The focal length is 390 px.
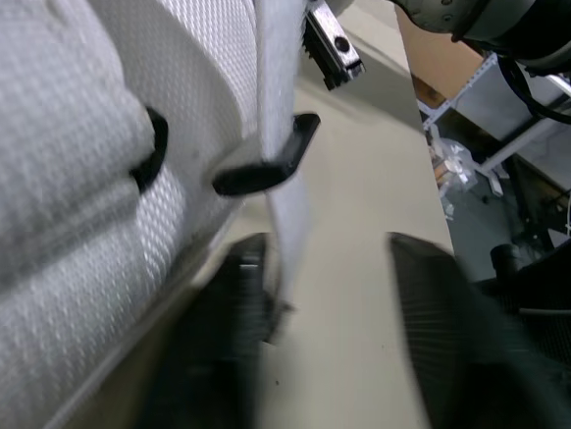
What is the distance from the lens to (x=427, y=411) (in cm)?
7.3

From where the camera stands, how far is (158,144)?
61 mm

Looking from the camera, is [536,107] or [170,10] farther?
[536,107]

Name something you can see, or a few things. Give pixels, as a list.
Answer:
- loose white strap (290, 218)

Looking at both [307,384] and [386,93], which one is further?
[386,93]

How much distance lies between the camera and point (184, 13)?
0.242ft

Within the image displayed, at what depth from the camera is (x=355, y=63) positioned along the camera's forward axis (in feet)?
0.433

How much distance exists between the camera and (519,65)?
25.2cm

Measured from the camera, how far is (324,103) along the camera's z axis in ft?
0.666

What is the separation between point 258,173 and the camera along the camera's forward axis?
6.5 cm

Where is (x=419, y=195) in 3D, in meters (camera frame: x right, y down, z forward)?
(0.071, -0.010, 0.204)

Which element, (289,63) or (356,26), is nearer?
(289,63)

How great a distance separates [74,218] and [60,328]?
0.016 metres

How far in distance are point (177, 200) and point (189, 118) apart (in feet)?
0.054

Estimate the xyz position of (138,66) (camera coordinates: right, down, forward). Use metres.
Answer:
(-0.026, -0.026, 0.069)

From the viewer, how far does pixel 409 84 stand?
28.4 cm
